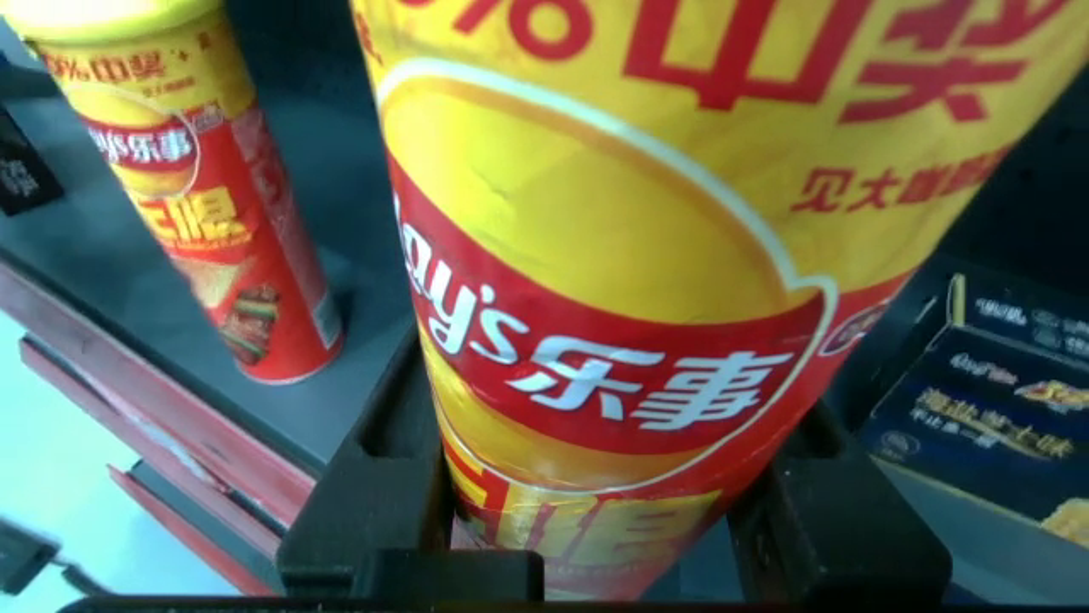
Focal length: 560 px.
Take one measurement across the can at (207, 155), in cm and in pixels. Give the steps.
Actual size ≈ 6.7 cm
Opposite edges: (135, 204), (264, 117)
Size in pixels = sqrt((264 - 135)^2 + (204 - 117)^2) = 156 px
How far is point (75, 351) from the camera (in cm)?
38.2
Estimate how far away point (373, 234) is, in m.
0.448
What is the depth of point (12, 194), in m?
0.431
